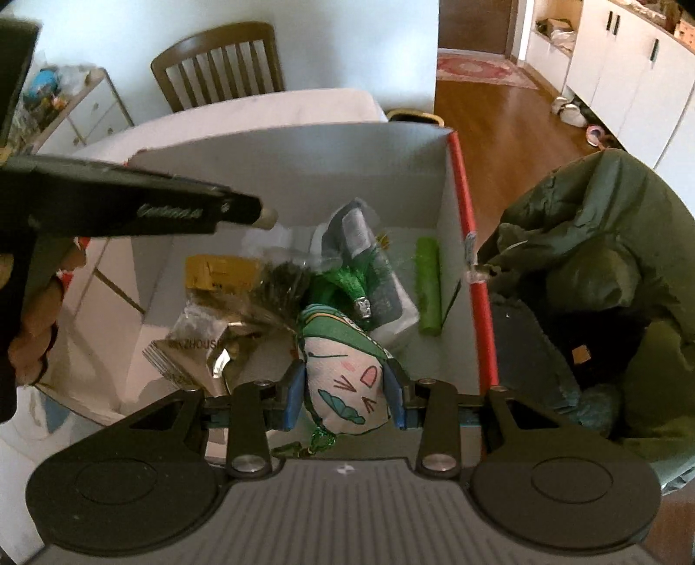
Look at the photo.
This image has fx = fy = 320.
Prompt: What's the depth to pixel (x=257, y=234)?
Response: It's roughly 27.7 cm from the lens.

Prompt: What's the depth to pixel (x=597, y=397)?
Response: It's roughly 31.3 cm from the lens.

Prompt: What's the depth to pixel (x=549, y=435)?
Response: It's roughly 6.0 cm from the lens.

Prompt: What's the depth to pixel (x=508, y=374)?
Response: It's roughly 39.0 cm from the lens.

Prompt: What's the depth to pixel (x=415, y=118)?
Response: It's roughly 97.9 cm from the lens.

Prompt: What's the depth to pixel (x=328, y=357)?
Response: It's roughly 12.7 cm from the lens.

